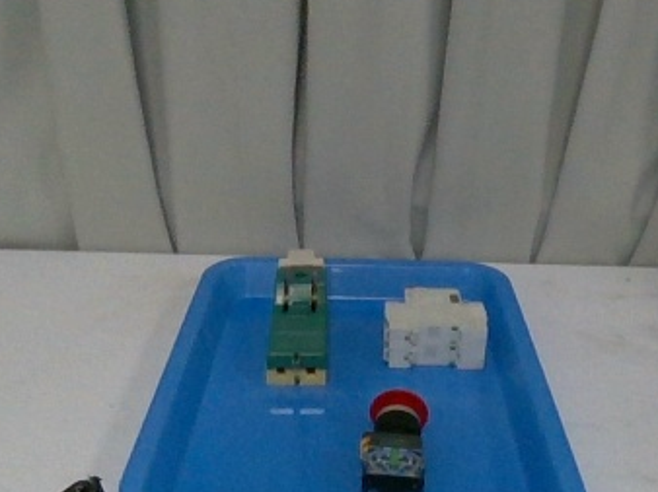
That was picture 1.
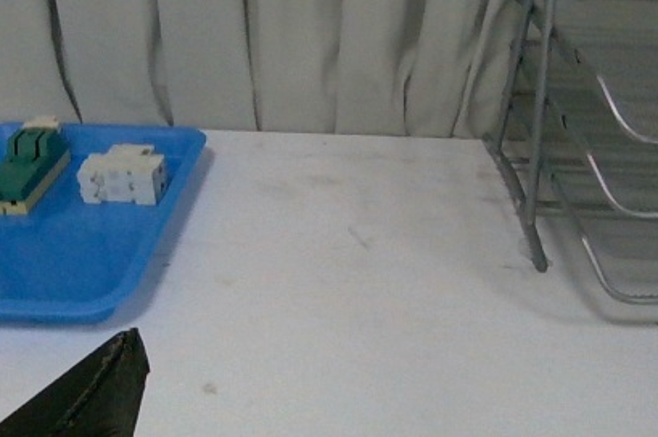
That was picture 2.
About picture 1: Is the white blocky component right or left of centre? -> Right
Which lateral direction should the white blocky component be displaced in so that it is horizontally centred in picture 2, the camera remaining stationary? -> Right
